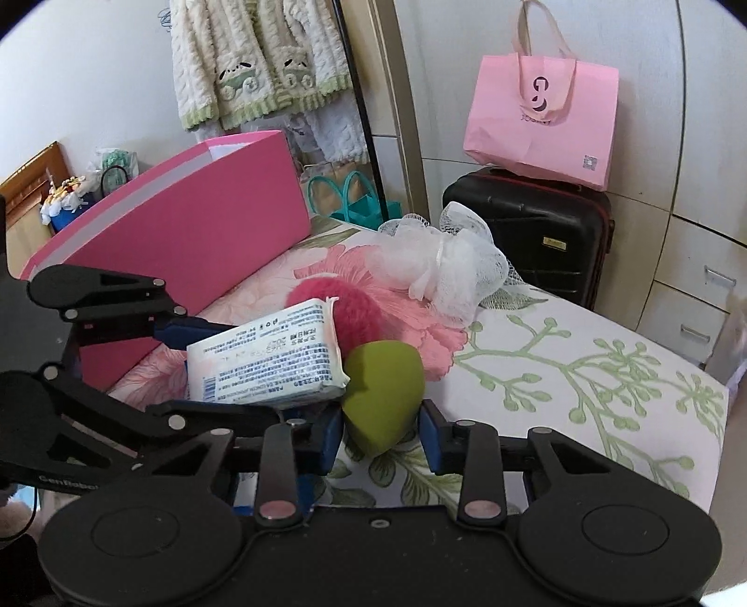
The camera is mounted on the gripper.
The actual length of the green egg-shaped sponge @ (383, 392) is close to 47 millimetres.
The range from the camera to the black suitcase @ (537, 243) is 608 millimetres.
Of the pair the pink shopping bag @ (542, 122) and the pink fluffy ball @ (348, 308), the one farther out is the pink shopping bag.
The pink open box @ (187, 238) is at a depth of 238 millimetres.
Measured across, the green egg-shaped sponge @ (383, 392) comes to 31 millimetres.
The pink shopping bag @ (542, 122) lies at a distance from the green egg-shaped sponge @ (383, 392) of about 661 millimetres.
